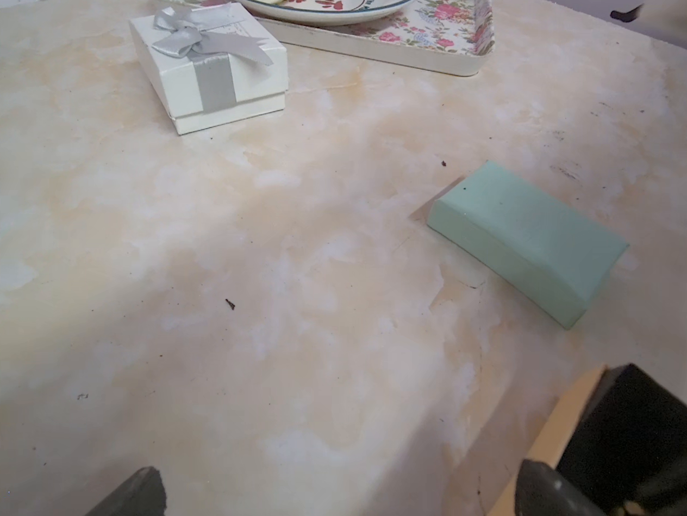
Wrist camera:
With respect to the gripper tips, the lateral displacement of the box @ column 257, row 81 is 0.048 meters to the left.
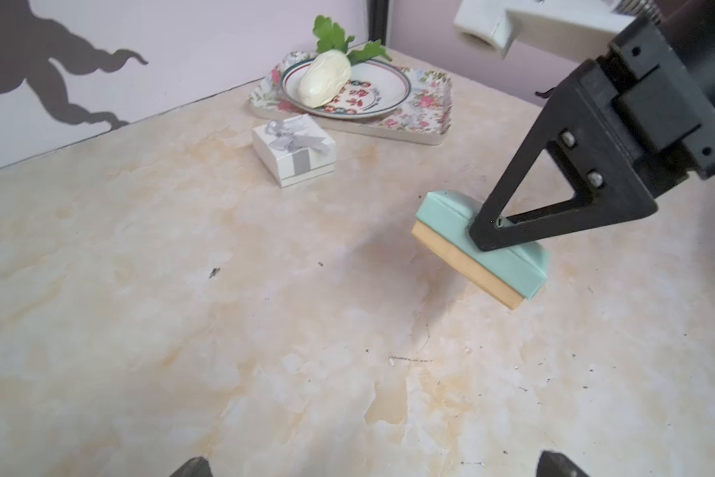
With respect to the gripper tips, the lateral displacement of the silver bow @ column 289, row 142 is 0.093 meters to the left.
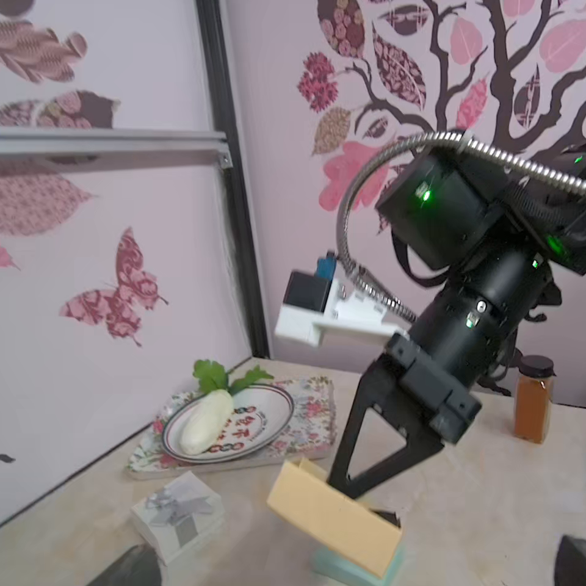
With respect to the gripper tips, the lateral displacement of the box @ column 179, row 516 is 0.185 meters to the left.
